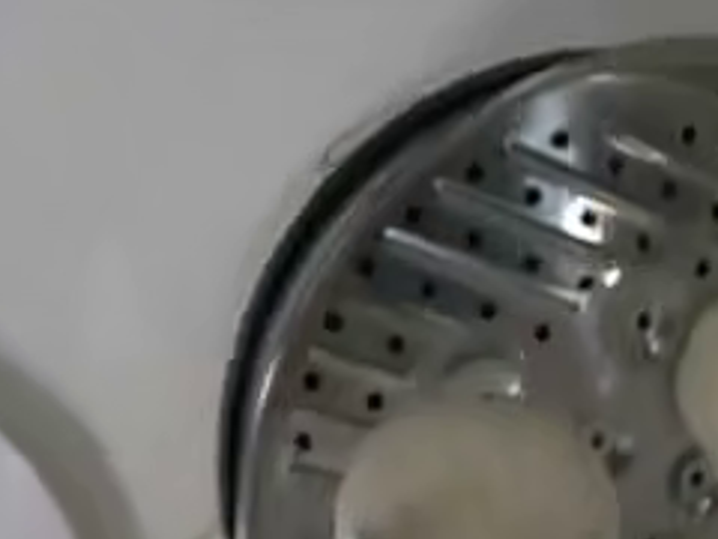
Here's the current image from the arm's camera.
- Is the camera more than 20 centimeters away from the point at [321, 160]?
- yes
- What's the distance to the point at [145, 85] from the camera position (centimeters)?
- 47.4 centimeters, roughly.
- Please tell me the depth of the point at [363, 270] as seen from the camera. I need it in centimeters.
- It's about 35.7 centimeters away.
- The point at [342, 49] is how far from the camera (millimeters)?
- The point at [342, 49] sits about 491 millimeters away.
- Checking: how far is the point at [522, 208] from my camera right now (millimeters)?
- Roughly 366 millimeters.
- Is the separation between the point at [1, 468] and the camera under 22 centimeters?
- no
